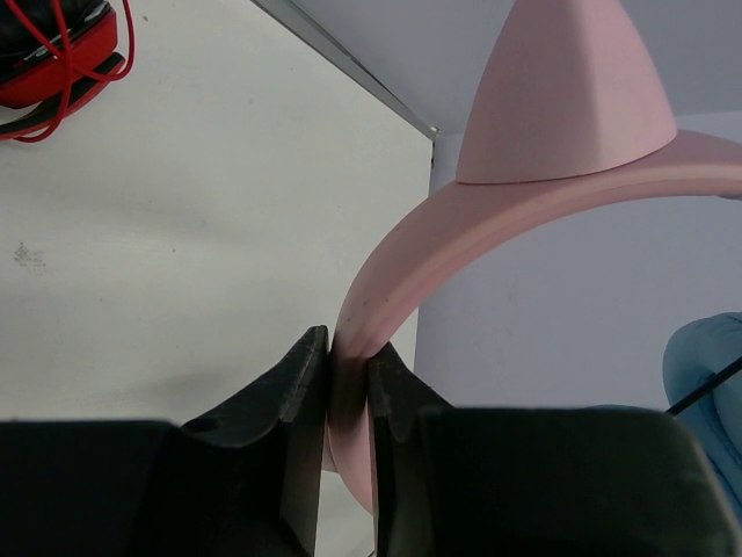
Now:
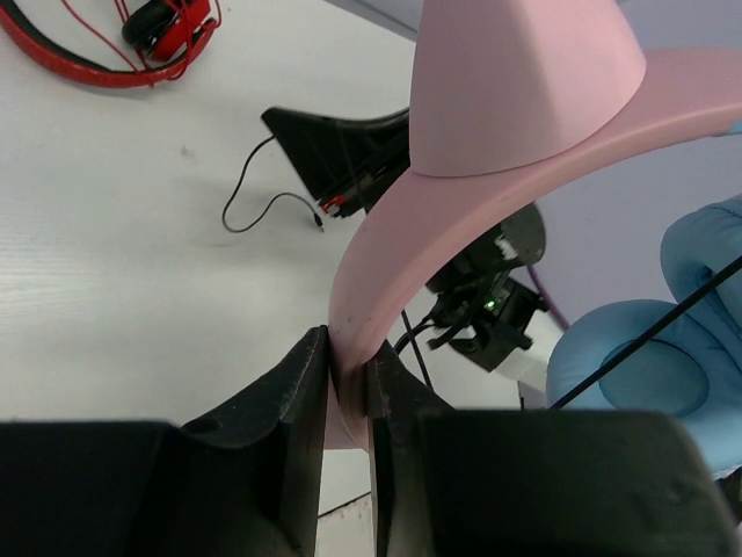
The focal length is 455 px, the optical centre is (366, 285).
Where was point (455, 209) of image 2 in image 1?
moved
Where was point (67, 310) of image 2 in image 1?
out of view
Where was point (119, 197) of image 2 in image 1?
out of view
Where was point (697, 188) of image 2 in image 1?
[614, 334]
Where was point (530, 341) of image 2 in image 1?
out of view
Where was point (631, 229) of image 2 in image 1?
[544, 353]
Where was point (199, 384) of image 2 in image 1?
out of view
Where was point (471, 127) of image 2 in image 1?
moved
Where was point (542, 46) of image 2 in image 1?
moved
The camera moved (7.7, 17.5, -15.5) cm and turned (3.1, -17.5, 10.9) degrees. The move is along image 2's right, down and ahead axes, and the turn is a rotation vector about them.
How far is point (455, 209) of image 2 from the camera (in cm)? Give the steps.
In image 1: it moved, so can't triangulate
Depth ~ 9.4 cm
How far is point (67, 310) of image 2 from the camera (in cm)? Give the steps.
In image 1: out of view, so can't triangulate
Depth ~ 40.5 cm
